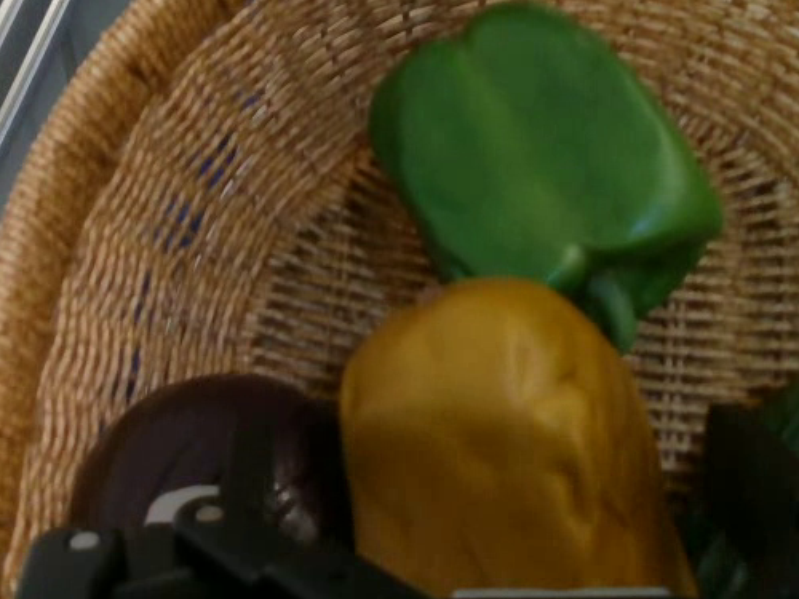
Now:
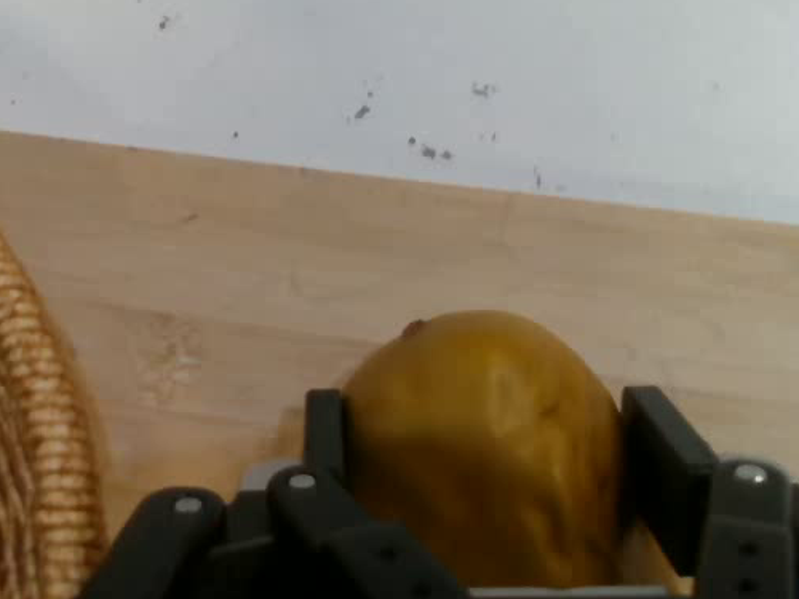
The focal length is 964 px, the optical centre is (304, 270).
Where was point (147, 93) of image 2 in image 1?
out of view
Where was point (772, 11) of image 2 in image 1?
out of view
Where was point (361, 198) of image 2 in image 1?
out of view
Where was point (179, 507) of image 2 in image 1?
on the gripper
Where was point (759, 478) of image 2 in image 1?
out of view
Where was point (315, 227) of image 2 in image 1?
out of view
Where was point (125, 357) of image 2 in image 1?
out of view
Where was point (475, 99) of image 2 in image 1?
out of view
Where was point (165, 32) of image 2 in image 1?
out of view
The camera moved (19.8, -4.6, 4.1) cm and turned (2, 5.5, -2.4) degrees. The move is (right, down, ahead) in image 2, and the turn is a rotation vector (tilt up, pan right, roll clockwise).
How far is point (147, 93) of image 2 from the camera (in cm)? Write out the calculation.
Match in image 1: out of view, so can't triangulate
Estimated depth ≈ 29.5 cm
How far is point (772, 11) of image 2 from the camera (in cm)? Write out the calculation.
Match in image 1: out of view, so can't triangulate
Estimated depth ≈ 28.2 cm
